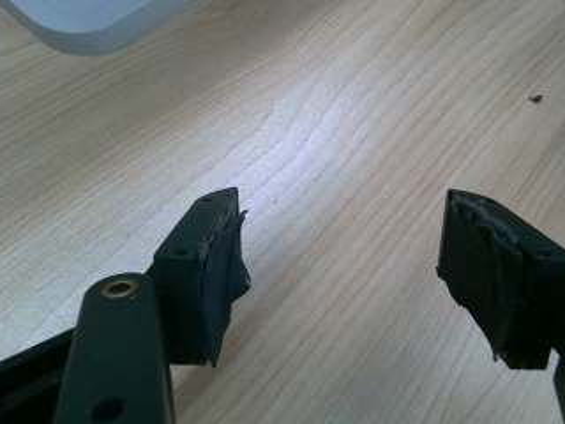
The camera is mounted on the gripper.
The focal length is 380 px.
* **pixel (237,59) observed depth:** 16.8 centimetres
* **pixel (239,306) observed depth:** 13.4 centimetres
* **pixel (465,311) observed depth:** 14.6 centimetres
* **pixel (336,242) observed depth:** 14.7 centimetres
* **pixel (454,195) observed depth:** 9.3 centimetres
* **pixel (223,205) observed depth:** 9.2 centimetres
